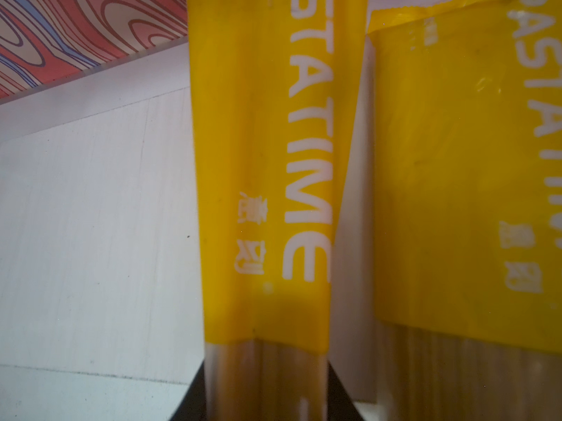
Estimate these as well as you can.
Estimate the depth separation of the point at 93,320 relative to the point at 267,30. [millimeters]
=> Looks like 64 mm.
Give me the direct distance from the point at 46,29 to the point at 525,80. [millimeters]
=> It comes to 522 mm.
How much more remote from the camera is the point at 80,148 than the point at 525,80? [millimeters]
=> Roughly 95 mm farther from the camera.
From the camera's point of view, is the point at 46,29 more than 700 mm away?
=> No
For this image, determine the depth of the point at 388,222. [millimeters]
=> Estimated at 110 mm.
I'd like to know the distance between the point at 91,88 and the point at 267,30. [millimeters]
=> My estimate is 388 mm.
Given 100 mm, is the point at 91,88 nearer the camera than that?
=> No
